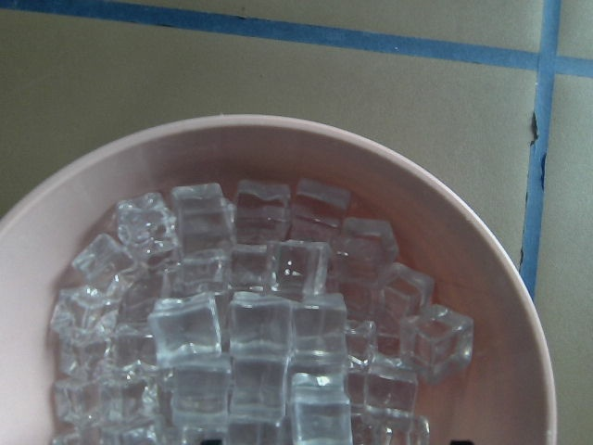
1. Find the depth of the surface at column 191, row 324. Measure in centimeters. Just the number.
17.1
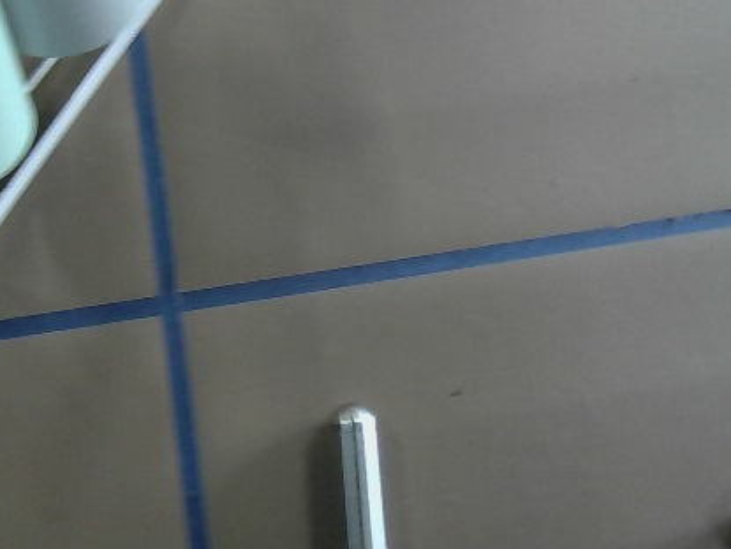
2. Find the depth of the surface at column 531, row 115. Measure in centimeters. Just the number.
43.6
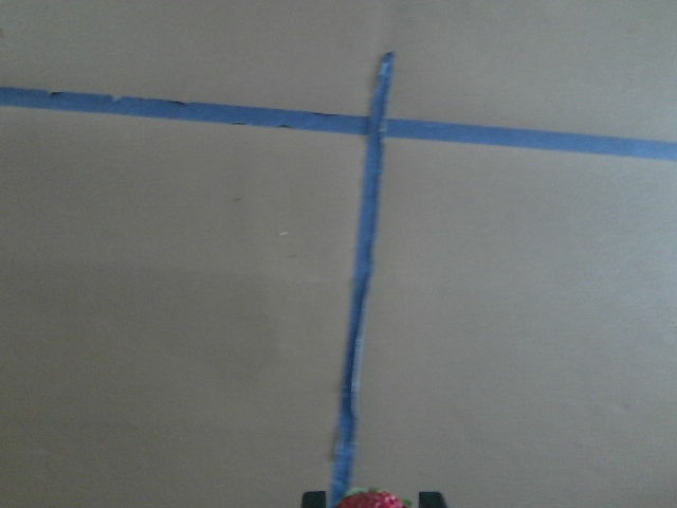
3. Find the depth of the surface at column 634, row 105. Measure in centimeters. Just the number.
26.6
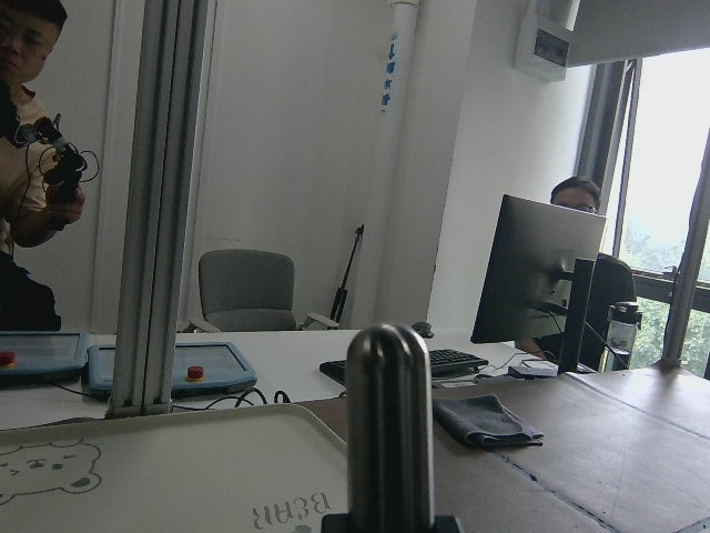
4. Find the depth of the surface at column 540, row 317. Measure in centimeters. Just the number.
124.3
